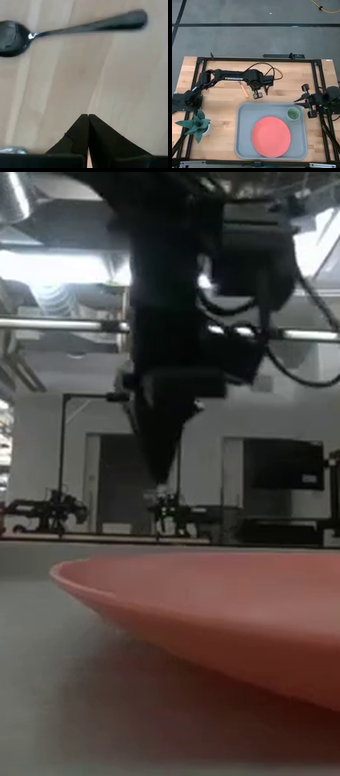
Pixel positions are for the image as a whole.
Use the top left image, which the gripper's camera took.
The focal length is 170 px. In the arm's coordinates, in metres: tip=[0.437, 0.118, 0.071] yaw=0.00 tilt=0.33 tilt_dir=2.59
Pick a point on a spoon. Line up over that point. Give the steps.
Spoon: pixel (55, 33)
Going straight down, the gripper lands at: (100, 100)
Gap right in the picture ≈ -0.046 m
Gap up in the picture ≈ 0.068 m
Picture right, in the arm's axes = (cos(yaw), sin(yaw)) = (cos(0.00), sin(0.00)) = (1.000, 0.000)
Picture up, in the arm's axes = (-sin(yaw), cos(yaw)) = (0.000, 1.000)
Move = gap right × picture right + gap up × picture up = -0.046 × (1.000, 0.000) + 0.068 × (0.000, 1.000) = (-0.046, 0.068) m
Goal = tip + move = (0.437, 0.118) + (-0.046, 0.068) = (0.391, 0.186) m
Length of the move = √((-0.046)² + 0.068²) = 0.082 m
Lined up before the move (within 0.02 m)? 0.082 ≥ 0.02, so no
